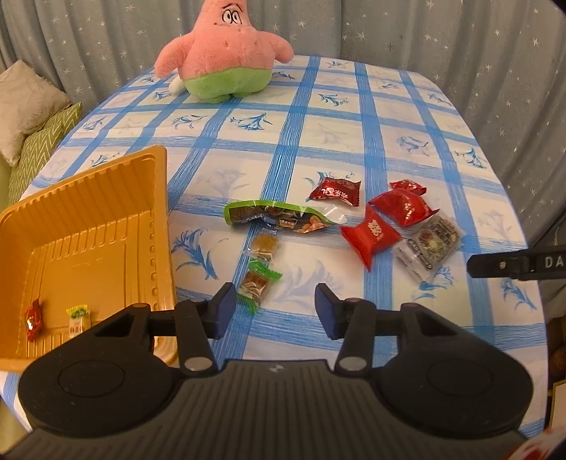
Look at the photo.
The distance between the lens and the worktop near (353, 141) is 348 mm.
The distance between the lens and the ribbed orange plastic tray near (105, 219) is 267 mm.
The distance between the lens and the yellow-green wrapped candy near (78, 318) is 187 mm.
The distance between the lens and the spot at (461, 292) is 207 mm.
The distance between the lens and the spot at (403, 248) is 221 mm.
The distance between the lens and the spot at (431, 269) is 207 mm.
